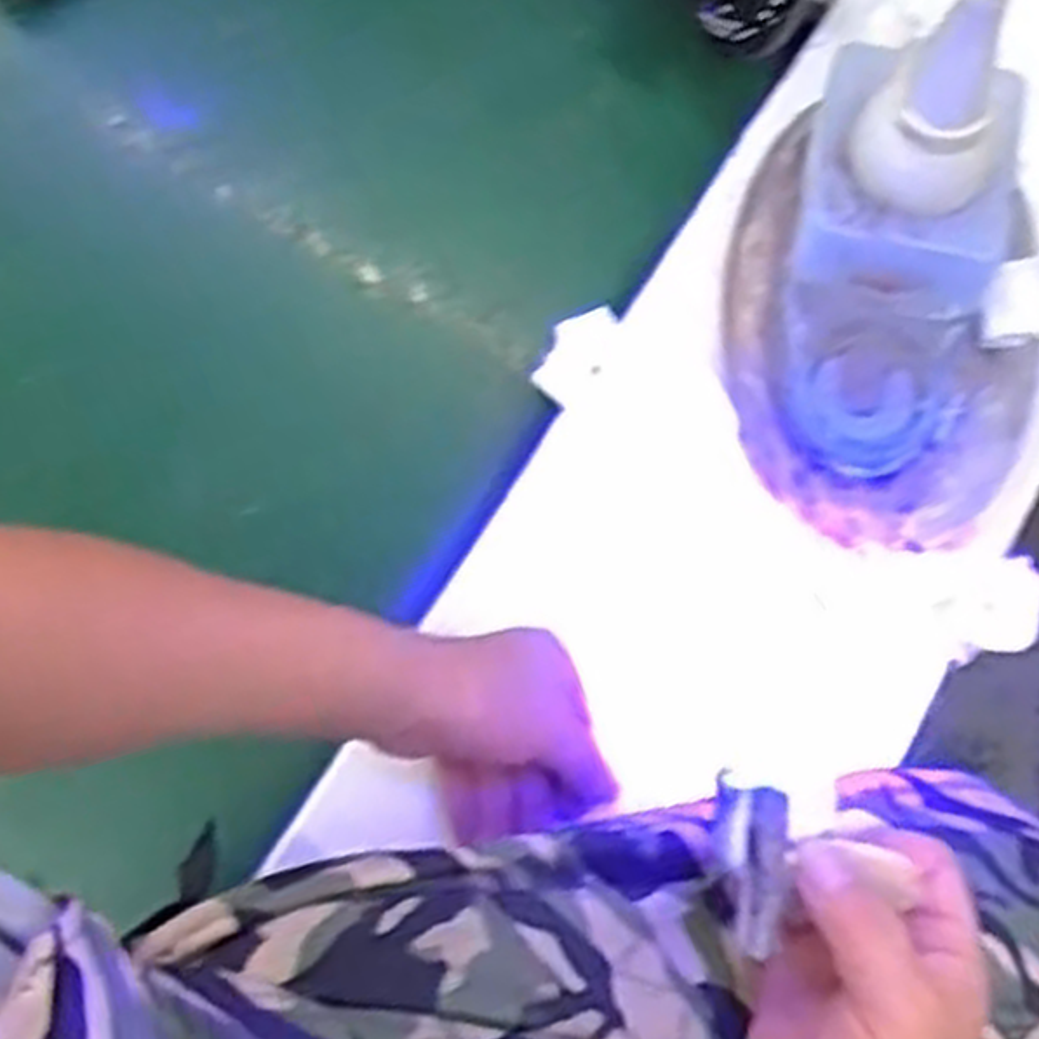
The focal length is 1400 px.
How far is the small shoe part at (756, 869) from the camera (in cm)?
51.0
